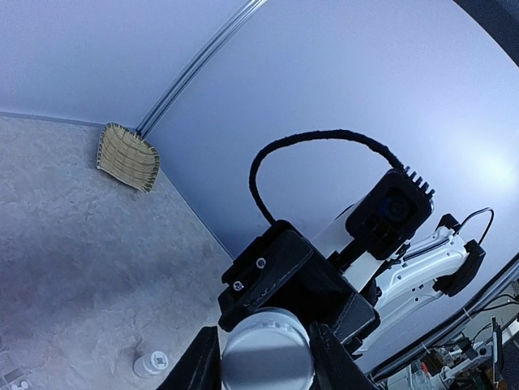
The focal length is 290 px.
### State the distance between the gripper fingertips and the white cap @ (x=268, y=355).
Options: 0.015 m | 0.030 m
0.015 m

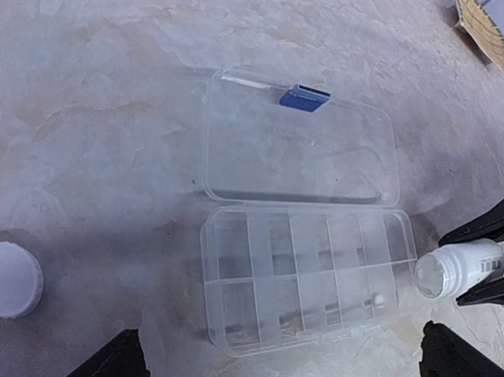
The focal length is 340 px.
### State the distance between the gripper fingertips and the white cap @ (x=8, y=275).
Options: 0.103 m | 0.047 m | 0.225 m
0.103 m

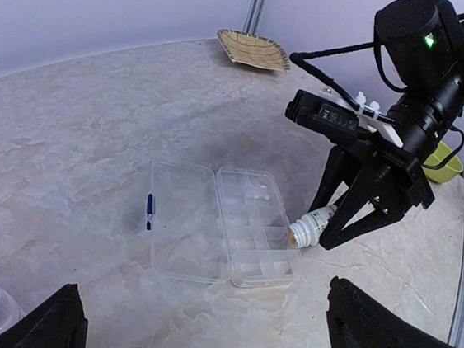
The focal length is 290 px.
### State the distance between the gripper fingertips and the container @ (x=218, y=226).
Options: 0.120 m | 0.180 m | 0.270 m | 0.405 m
0.180 m

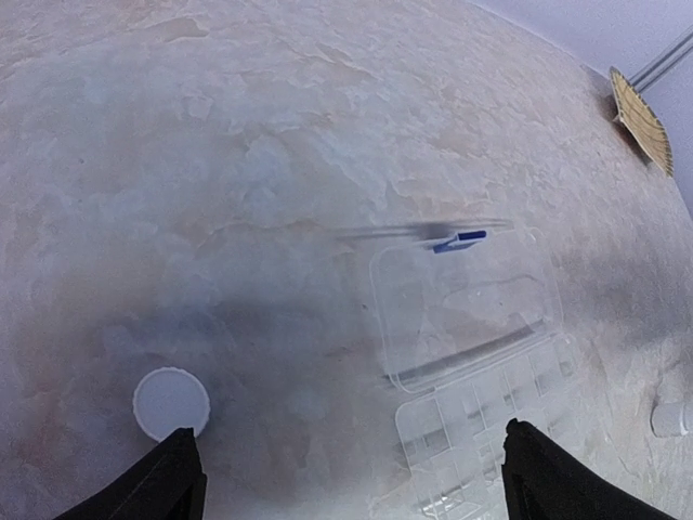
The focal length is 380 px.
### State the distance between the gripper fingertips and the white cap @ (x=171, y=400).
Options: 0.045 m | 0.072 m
0.072 m

